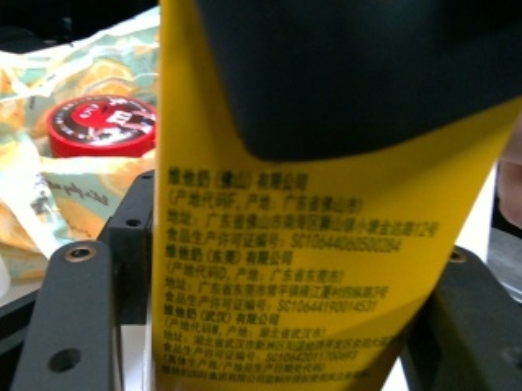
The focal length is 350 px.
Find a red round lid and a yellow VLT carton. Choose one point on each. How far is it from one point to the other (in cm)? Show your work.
Red round lid: at (101, 126), depth ≈ 19.7 cm
Yellow VLT carton: at (302, 245), depth ≈ 5.6 cm
Gap in the image plane ≈ 9.1 cm
Depth gap = 19.7 − 5.6 = 14.1 cm
Distance = √(gap in the image plane² + depth gap²) = √(9.1² + 14.1²) = 16.8 cm
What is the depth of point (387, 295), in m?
0.062
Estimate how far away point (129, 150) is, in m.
0.193
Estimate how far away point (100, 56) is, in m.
0.257
